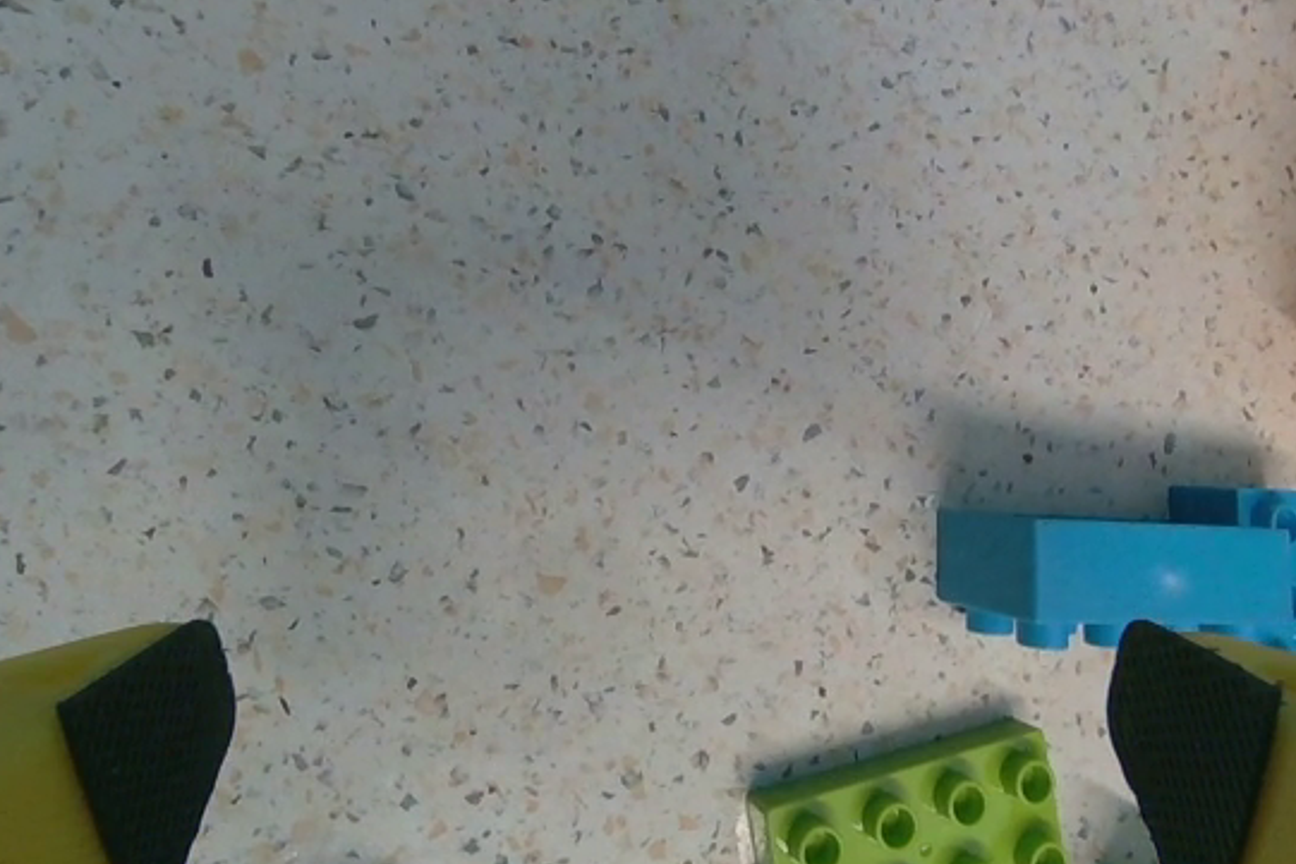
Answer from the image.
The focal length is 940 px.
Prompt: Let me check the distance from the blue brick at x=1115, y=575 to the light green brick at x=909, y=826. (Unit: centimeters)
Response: 6.2cm

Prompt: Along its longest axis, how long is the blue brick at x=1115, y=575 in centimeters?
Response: 6.9cm

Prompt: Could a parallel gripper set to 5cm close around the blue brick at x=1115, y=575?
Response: yes

